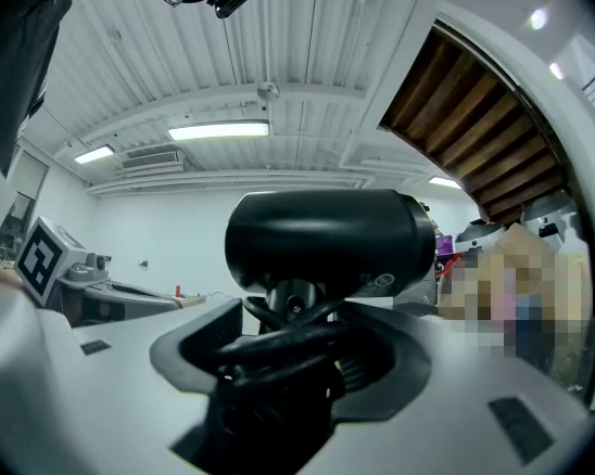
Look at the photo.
Comparing how far the hair dryer at x=327, y=240 and the spot at pixel x=138, y=231 are from the camera, the nearer is the hair dryer at x=327, y=240.
Comparing how far the spot at pixel x=393, y=266 and the spot at pixel x=213, y=108 are from the camera, the nearer is the spot at pixel x=393, y=266.
Comparing how far the spot at pixel x=367, y=286 and the spot at pixel x=139, y=195 are from the camera, the nearer is the spot at pixel x=367, y=286.
The vector from the hair dryer at x=327, y=240 to the spot at pixel x=393, y=266 has a length of 0.05 m.
The range from the camera to the spot at pixel x=188, y=136 is 1.48 m.
